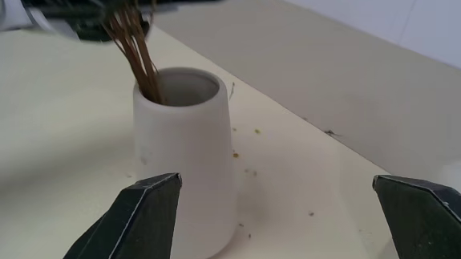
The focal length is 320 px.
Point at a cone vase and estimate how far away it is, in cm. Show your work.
Position in the image: (187, 167)
Endpoints: (137, 168), (231, 160)
Apparent size = √((231 - 137)² + (168 - 160)²) = 94 px
Real size ≈ 6.4 cm
Distance from the camera = focal length × real size / apparent size = 320 × 6.4 / 94 = 21.8 cm
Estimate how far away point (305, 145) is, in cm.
40.0
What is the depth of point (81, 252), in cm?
6.0
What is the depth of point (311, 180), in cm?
35.0
